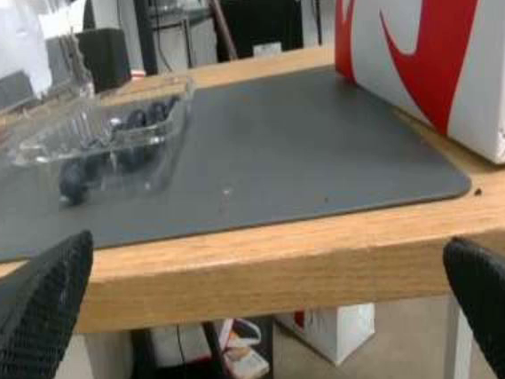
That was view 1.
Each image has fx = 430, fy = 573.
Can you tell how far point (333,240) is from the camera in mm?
189 mm

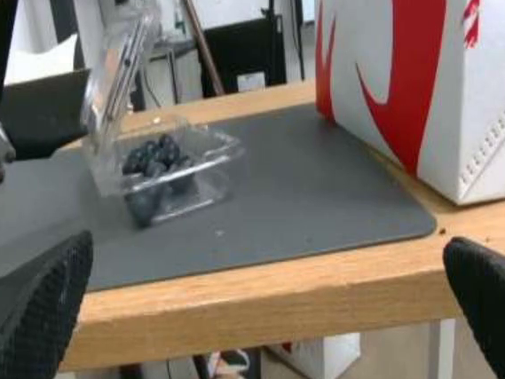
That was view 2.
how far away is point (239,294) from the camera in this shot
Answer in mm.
211 mm

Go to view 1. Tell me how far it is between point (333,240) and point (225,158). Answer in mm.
140 mm

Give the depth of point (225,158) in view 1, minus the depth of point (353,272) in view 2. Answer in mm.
101 mm

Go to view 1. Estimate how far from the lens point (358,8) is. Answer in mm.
368 mm

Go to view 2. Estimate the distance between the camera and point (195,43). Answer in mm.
2590 mm

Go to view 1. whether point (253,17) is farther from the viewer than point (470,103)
yep

